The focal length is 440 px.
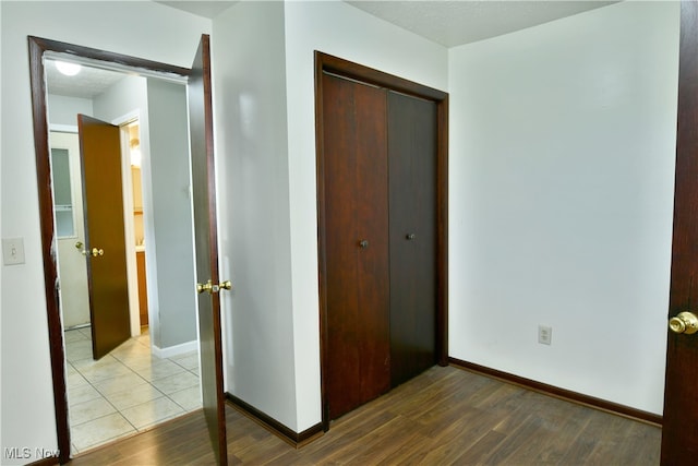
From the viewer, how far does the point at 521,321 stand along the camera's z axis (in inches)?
113

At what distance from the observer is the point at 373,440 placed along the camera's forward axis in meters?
2.28

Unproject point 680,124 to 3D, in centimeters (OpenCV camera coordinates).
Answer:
(95, -31, 125)

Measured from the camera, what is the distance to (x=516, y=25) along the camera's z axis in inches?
105

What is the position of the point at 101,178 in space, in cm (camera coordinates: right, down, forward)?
(-206, -46, 363)

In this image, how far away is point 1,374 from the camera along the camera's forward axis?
1.91 m

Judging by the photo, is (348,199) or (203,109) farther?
(348,199)

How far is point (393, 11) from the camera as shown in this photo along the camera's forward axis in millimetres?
2463

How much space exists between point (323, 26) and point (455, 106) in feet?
4.05

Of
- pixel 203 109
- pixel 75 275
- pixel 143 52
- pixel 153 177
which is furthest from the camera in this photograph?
pixel 75 275

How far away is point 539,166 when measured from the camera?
2715 mm

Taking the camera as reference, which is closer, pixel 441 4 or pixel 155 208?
pixel 441 4

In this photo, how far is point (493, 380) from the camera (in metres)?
2.99

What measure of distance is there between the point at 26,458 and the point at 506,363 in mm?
2734

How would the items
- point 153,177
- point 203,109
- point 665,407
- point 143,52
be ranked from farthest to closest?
point 153,177 > point 143,52 > point 203,109 > point 665,407

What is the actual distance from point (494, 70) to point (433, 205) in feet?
3.22

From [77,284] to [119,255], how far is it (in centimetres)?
105

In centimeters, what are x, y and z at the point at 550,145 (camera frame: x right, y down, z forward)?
(123, -53, 266)

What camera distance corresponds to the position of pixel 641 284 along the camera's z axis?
7.80 ft

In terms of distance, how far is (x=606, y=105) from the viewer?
96.0 inches

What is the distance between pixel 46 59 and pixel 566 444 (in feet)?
10.4

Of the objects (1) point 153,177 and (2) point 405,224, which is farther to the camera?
(1) point 153,177

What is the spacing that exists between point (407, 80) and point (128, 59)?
63.0 inches
